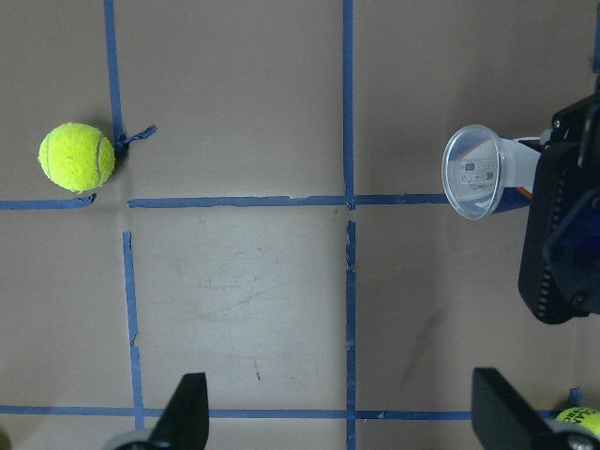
Moving forward 100 mm along where it's aimed, does the hand stay short of the tennis ball near column 76, row 158? Format: JSON
=> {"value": true}
gripper has to go left to reach the tennis ball near column 76, row 158? Format: JSON
=> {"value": true}
